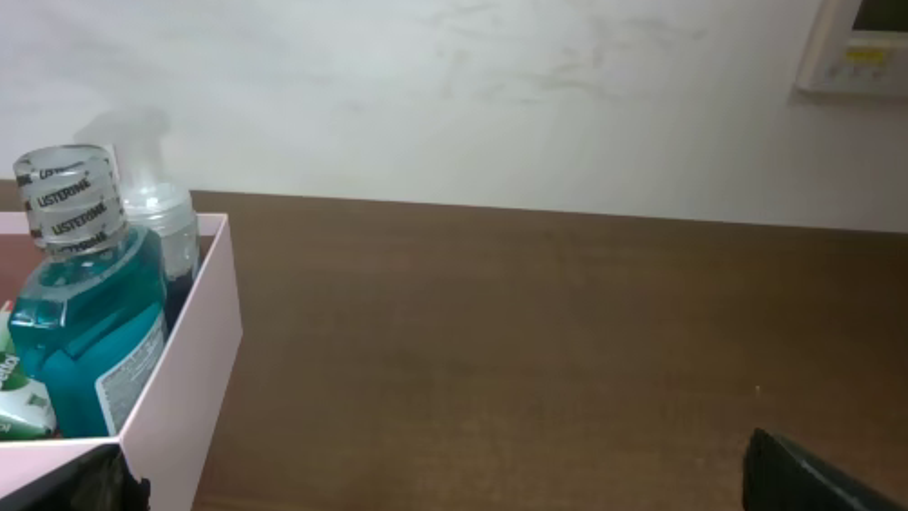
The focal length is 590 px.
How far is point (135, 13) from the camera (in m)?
0.56
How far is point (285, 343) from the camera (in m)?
0.40
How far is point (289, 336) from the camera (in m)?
0.41
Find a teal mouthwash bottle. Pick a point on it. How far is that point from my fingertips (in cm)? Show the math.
Where the fingertips would meet: pixel (411, 477), depth ≈ 9.5 cm
Teal mouthwash bottle: pixel (86, 325), depth ≈ 21.9 cm
Ahead = object depth - fingertip depth = 21.9 - 9.5 = 12.4 cm
Right of the fingertips ≈ -12.2 cm
Down from the fingertips ≈ -1.1 cm
Distance = √(ahead² + right² + down²) = √(12.4² + (-12.2)² + (-1.1)²) = 17.4 cm
